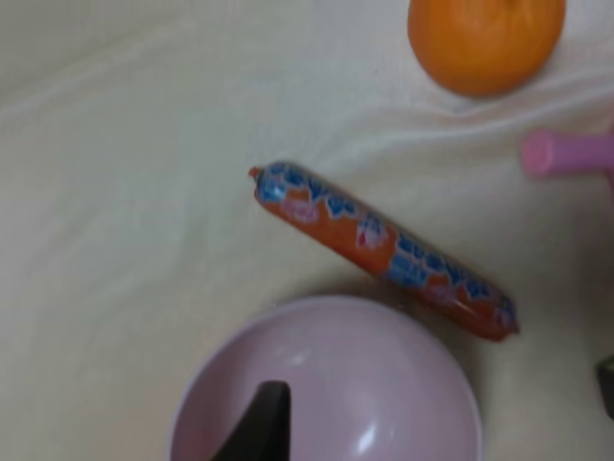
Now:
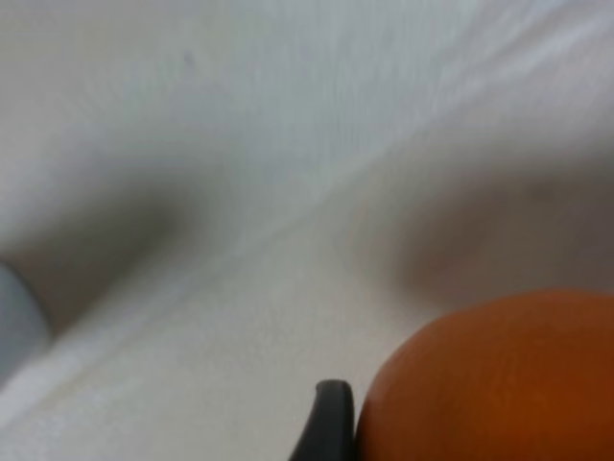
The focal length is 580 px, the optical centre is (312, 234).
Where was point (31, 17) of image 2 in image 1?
out of view
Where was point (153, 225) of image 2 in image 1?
out of view
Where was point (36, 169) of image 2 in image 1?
out of view
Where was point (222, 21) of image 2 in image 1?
out of view
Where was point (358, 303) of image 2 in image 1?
out of view
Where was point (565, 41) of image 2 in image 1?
out of view
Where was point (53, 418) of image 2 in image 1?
[231, 20]
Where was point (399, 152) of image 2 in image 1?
out of view
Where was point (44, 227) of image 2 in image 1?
out of view
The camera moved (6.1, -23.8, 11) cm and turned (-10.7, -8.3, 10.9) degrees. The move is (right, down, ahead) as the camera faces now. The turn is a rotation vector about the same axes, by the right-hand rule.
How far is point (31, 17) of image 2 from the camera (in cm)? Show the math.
In image 1: out of view, so can't triangulate
Depth by eye ≈ 16.3 cm
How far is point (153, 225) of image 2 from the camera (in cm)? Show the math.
In image 1: out of view, so can't triangulate
Depth by eye ≈ 18.1 cm
